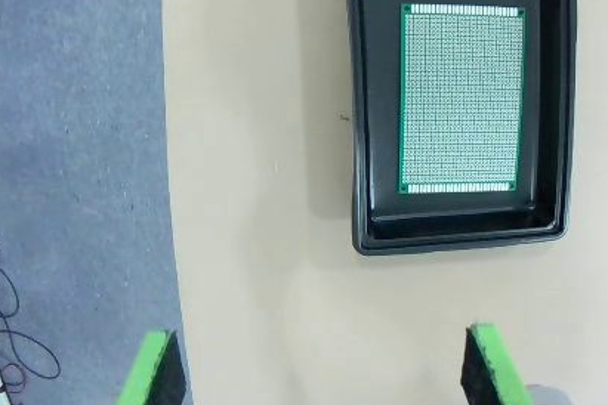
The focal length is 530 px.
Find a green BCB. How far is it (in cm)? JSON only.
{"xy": [462, 99], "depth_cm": 32.4}
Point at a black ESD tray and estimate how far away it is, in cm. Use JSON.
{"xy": [361, 95], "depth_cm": 29.1}
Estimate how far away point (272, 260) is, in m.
0.354
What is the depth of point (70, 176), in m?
1.256
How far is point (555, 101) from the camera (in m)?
0.304
